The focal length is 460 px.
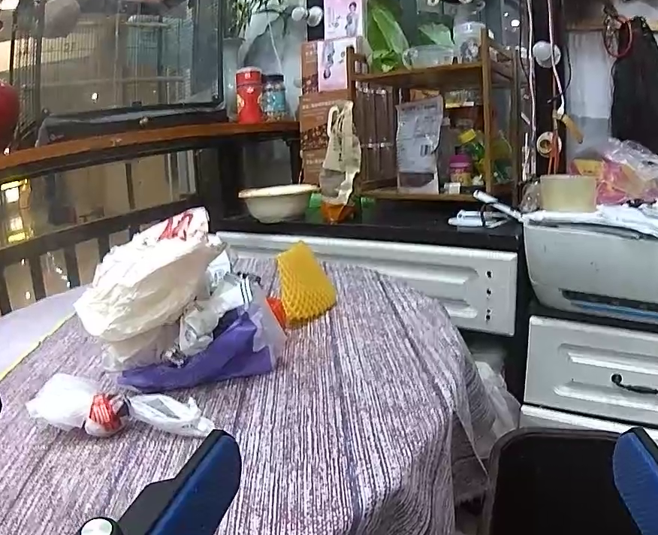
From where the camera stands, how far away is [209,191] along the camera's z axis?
1.749 metres

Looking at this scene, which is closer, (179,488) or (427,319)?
(179,488)

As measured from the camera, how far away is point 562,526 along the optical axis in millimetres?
532

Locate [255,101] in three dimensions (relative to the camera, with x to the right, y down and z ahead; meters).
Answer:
(-0.231, -0.482, 1.285)

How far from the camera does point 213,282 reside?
1.346ft

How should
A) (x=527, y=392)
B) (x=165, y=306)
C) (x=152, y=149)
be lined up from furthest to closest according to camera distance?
(x=152, y=149), (x=527, y=392), (x=165, y=306)

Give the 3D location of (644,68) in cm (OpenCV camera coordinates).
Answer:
(65.0, -45.7, 76.5)

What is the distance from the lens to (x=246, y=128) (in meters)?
1.267

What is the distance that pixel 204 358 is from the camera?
386 mm

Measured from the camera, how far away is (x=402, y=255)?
86.1cm

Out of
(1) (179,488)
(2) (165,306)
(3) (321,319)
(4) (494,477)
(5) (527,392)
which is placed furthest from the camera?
(5) (527,392)

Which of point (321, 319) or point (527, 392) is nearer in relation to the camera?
point (321, 319)

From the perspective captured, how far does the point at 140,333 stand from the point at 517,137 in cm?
94.9

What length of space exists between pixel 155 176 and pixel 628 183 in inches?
63.19

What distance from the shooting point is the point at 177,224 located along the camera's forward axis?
0.377m

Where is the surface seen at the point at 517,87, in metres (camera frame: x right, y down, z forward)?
(0.427, -0.439, 0.976)

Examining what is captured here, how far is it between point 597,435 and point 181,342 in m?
0.504

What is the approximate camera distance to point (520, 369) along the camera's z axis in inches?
30.63

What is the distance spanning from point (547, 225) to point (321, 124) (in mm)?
769

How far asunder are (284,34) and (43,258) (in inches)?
43.69

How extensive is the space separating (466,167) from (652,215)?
50.5 cm

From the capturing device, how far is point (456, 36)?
0.884 meters

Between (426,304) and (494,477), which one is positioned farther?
(426,304)
